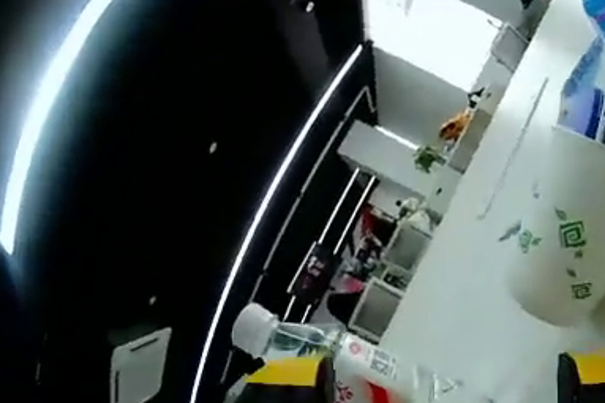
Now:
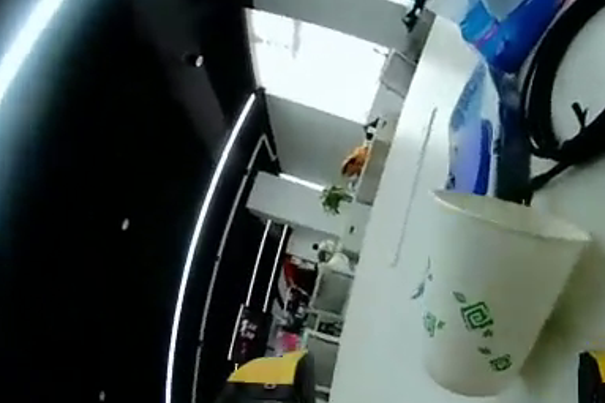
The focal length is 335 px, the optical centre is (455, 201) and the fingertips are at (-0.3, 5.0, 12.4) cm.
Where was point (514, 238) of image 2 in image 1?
out of view
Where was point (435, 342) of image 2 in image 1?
[526, 258]
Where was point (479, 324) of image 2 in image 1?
[573, 243]
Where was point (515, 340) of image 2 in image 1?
[600, 269]
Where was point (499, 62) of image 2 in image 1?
out of view
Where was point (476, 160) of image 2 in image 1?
[585, 121]
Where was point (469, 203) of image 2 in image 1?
[582, 136]
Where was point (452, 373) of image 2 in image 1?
[535, 292]
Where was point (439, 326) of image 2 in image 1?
[535, 242]
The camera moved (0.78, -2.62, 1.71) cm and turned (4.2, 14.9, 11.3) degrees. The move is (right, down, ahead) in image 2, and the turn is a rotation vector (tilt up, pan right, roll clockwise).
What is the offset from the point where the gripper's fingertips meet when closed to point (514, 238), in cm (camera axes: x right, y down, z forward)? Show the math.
Same point in image 1: out of view, so can't triangulate
Estimated depth ≈ 12.1 cm
Right of the camera = (x - centre x) · depth / focal length = (514 - 455) · 12.1 / 335 = 2.1 cm
Down from the camera = (y - centre y) · depth / focal length = (238 - 201) · 12.1 / 335 = 1.3 cm
From the fingertips = (right, down, depth) - fingertips = (2.1, 1.3, 12.1) - (-0.3, 5.0, 12.4) = (2.4, -3.7, -0.3) cm
Between the fingers? no
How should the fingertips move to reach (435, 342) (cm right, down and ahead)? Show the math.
Same point in image 1: (526, 258)
Lens distortion: too large to triangulate
Estimated depth ≈ 14.4 cm
Right of the camera ≈ -0.9 cm
Down from the camera ≈ 6.5 cm
From the fingertips = (right, down, depth) - fingertips = (-0.9, 6.5, 14.4) - (-0.3, 5.0, 12.4) = (-0.6, 1.5, 2.0) cm
Between the fingers? no
